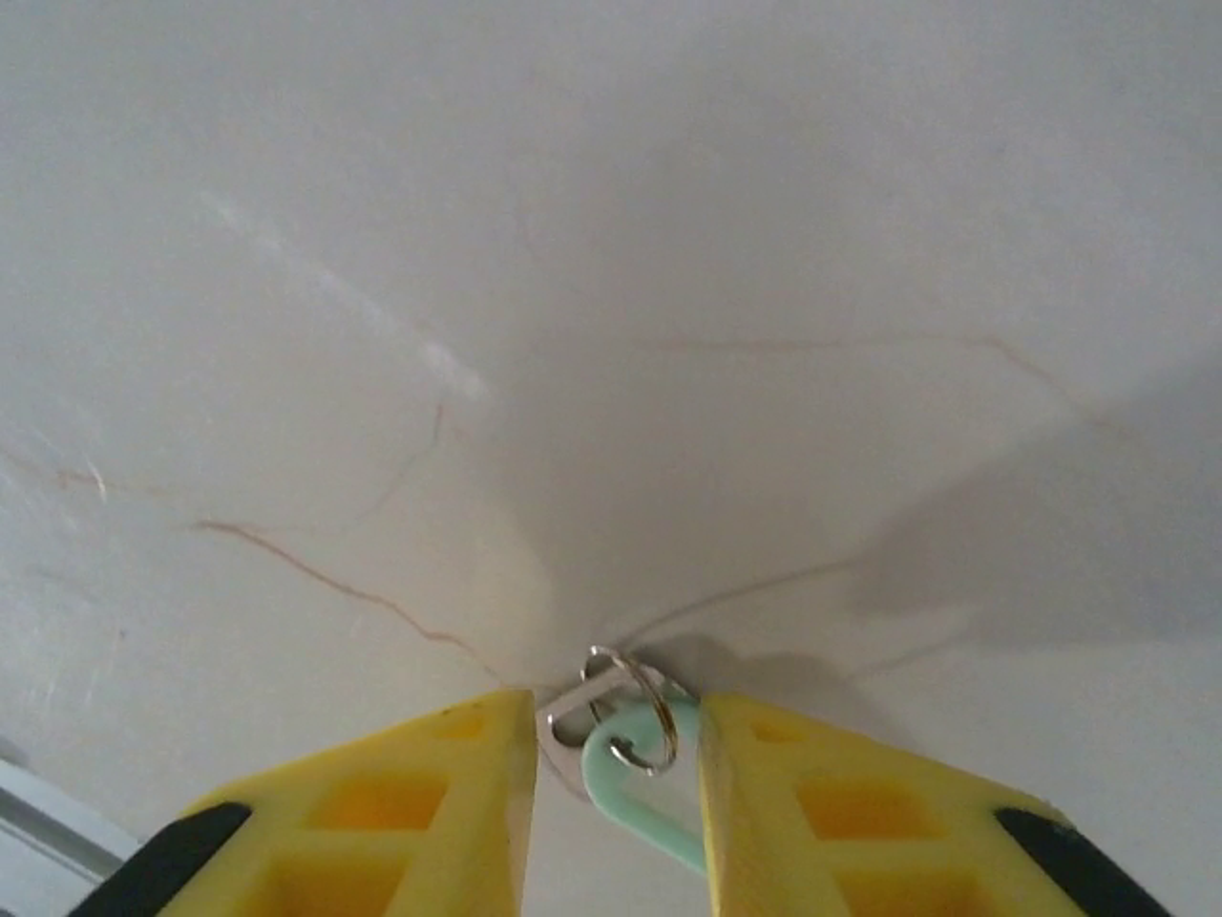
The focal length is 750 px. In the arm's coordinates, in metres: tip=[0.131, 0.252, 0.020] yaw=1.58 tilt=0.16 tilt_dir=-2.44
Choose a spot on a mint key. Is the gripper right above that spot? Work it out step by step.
Mint key: at (627, 801)
Going straight down, the gripper lands at: (624, 681)
Gap right in the picture ~ 0.000 m
Gap up in the picture ~ -0.021 m
Picture right, in the arm's axes = (cos(yaw), sin(yaw)) = (cos(1.58), sin(1.58)) = (-0.009, 1.000)
Picture up, in the arm's axes = (-sin(yaw), cos(yaw)) = (-1.000, -0.009)
Move = gap right * picture right + gap up * picture up = 0.000 * (-0.009, 1.000) + (-0.021) * (-1.000, -0.009) = (0.021, 0.000) m
Target = tip + move = (0.131, 0.252) + (0.021, 0.000) = (0.152, 0.252) m
Distance to move = sqrt(0.021**2 + 0.000**2) = 0.021 m
Lined up (within 0.02 m)? 0.021 >= 0.02, so no
